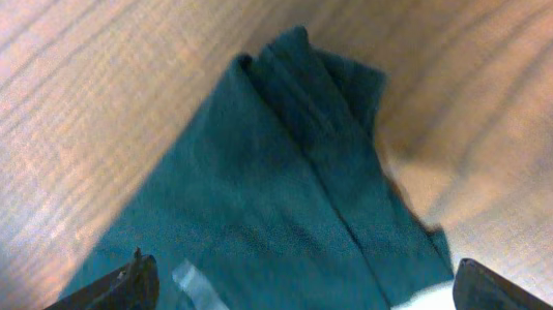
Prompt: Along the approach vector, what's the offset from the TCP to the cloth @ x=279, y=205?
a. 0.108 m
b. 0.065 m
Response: b

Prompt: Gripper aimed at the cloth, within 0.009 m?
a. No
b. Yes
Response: a

